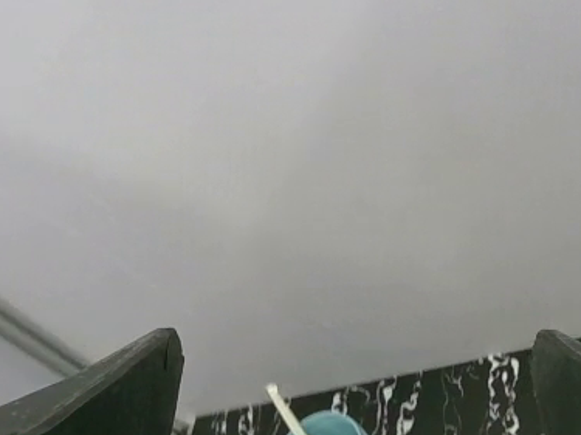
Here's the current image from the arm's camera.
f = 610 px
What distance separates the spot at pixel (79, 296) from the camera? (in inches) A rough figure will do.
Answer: 31 in
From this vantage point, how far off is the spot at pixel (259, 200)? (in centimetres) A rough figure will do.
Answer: 62 cm
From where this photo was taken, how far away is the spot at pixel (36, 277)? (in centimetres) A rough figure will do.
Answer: 77 cm
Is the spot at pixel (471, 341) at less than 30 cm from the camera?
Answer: nope
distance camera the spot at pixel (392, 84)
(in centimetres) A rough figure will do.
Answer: 51 cm
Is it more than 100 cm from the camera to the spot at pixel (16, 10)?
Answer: nope
